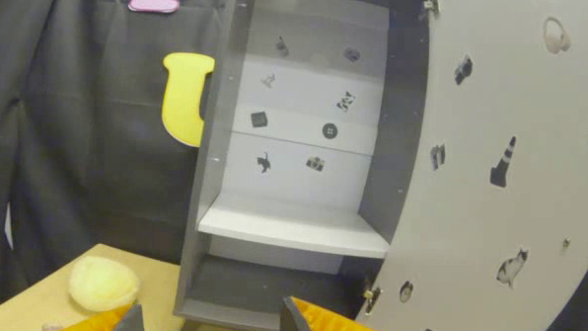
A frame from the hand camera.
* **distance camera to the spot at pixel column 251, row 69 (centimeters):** 76.8
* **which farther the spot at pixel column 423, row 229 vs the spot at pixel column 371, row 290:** spot at pixel column 371, row 290
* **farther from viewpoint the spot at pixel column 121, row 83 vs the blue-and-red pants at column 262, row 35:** Not in frame.
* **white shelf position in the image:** column 289, row 225
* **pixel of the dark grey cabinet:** column 215, row 136
